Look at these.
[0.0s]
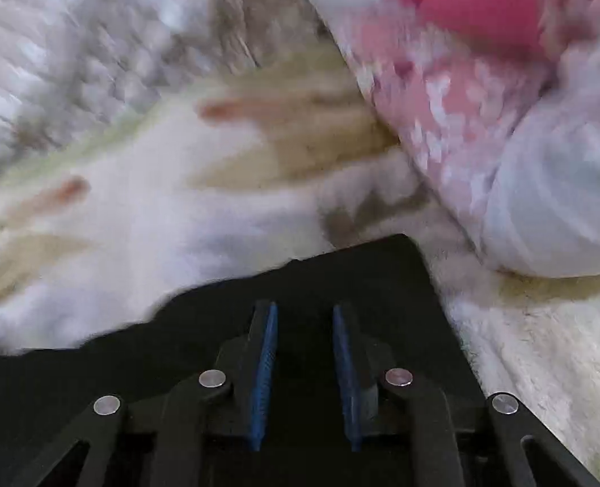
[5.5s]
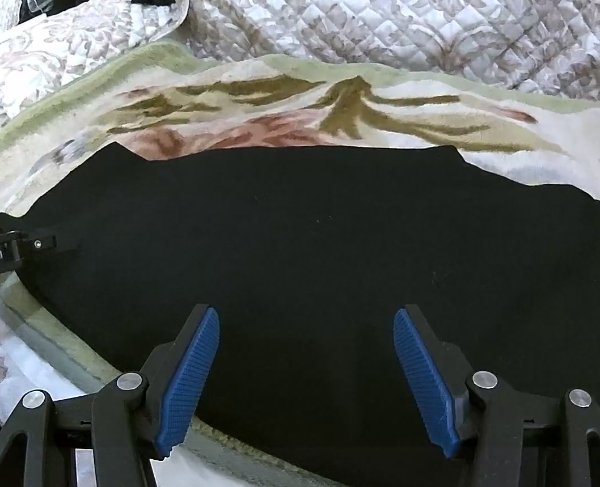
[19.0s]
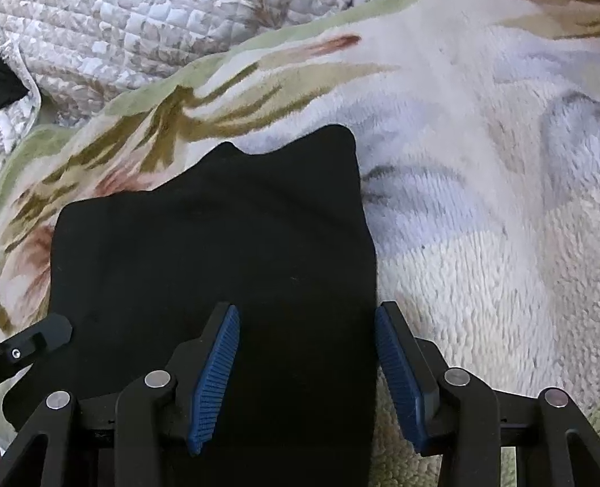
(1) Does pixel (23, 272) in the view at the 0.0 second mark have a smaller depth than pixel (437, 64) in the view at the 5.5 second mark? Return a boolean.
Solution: true
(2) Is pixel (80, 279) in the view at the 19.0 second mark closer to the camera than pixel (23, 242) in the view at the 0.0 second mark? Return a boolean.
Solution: true
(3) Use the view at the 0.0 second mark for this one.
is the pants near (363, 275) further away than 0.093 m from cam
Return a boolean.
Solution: true
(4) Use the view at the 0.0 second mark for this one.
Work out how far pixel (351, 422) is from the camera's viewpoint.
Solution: ~0.070 m
